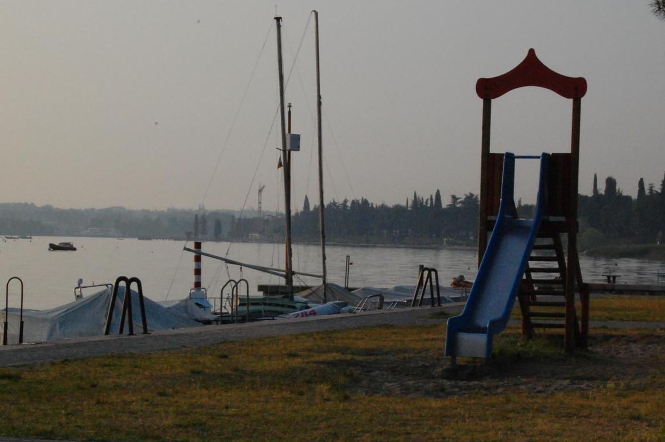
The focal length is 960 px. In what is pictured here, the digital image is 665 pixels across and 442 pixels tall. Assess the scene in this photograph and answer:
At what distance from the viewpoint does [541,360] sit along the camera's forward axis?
12.7 meters

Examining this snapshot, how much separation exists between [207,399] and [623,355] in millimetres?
6441

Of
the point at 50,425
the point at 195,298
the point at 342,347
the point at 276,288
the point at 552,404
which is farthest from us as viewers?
the point at 276,288

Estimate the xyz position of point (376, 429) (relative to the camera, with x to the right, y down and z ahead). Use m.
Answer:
(0.37, 1.76, 8.06)

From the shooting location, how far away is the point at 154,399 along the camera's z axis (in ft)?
31.4

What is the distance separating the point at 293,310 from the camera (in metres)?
30.9

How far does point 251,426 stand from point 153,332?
9.08 metres

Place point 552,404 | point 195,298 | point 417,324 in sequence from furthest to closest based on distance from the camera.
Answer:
point 195,298 → point 417,324 → point 552,404

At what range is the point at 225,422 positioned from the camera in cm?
832

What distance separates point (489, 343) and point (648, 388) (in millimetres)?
2026

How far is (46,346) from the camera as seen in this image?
14008mm

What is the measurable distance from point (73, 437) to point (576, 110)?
9.26 metres

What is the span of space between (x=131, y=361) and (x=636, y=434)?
281 inches

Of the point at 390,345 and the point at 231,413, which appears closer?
the point at 231,413

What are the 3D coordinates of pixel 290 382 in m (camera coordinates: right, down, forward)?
(-0.48, 1.85, 10.95)

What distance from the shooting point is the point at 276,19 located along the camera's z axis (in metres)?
37.2

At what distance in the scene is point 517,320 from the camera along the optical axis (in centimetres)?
2025

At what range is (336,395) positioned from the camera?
10.1 meters

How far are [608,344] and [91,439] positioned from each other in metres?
9.34

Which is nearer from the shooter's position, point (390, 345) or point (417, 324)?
point (390, 345)

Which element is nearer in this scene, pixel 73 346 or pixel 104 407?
pixel 104 407

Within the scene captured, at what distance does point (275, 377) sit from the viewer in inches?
447

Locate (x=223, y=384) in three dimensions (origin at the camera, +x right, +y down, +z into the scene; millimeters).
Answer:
(-1223, 1839, 10782)
